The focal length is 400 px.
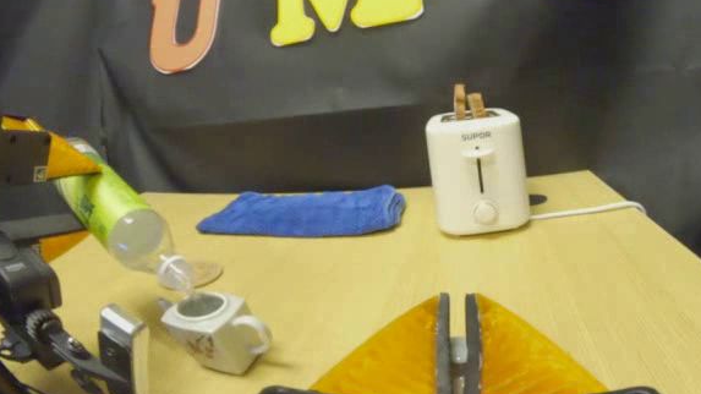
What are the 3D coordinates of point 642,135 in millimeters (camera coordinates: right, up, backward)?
(504, 106, -532)

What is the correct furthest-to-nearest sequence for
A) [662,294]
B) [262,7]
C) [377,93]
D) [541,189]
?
[262,7] → [377,93] → [541,189] → [662,294]

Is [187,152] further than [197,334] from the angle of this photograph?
Yes

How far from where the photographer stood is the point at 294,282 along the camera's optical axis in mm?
454

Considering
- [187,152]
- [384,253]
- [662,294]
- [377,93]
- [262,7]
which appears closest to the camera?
[662,294]

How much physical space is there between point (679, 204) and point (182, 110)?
1.16 m

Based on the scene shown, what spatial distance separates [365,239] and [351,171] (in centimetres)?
28.1

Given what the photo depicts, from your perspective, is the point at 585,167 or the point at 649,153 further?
the point at 585,167

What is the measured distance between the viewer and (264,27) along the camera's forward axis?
811 mm

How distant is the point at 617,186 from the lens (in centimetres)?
59.9

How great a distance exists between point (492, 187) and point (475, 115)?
0.13 m

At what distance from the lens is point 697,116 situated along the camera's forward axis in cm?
44.5

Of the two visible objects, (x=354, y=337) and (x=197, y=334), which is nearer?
(x=197, y=334)

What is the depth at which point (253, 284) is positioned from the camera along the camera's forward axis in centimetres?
45.8

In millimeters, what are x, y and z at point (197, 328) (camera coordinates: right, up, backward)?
(-116, -110, -253)

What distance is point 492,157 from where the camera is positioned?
454 mm

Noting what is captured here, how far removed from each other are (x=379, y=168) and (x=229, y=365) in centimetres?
58.5

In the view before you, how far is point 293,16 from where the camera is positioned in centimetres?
77.7

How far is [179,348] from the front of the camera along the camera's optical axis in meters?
0.32

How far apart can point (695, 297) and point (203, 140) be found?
1.01 m

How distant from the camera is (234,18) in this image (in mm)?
842

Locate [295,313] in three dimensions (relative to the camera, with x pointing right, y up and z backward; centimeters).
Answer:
(-6.2, -13.4, -38.0)

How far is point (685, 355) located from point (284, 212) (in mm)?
612
